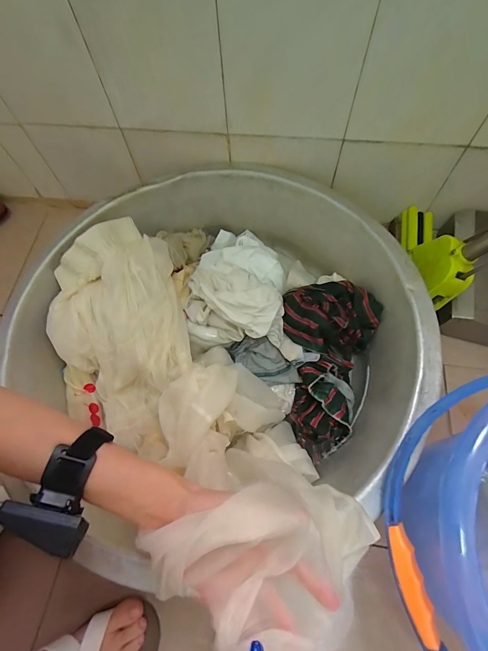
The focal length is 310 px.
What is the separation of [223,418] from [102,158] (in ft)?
1.988

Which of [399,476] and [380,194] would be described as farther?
[380,194]

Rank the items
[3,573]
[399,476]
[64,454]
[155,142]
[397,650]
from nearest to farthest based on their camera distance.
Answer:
[64,454], [399,476], [397,650], [3,573], [155,142]

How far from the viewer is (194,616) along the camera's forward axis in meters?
0.446

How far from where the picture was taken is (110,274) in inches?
19.93

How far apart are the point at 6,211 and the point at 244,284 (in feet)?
2.223

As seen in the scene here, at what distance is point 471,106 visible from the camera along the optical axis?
0.465 m

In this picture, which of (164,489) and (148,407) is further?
(148,407)

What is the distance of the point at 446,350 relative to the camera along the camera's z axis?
1.882ft

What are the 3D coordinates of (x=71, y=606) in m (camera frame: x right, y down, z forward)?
(-0.247, 0.403, 0.446)

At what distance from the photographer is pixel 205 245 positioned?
668 millimetres

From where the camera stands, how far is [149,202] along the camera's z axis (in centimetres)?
60.6

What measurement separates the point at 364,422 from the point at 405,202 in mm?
452

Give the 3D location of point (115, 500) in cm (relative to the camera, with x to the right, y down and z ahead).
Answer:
(-11.6, 15.8, 28.0)

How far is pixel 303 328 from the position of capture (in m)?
0.543

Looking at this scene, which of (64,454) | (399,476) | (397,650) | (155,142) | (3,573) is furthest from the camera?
(155,142)

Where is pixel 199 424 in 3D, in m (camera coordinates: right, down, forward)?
(-0.058, 0.128, 0.402)

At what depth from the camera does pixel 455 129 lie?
19.44 inches

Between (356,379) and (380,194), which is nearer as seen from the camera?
(356,379)

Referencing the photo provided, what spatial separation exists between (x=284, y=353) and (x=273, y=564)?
0.308 metres

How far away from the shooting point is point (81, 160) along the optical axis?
676 mm

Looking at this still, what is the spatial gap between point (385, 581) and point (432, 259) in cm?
50.1

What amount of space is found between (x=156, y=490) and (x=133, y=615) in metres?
0.297
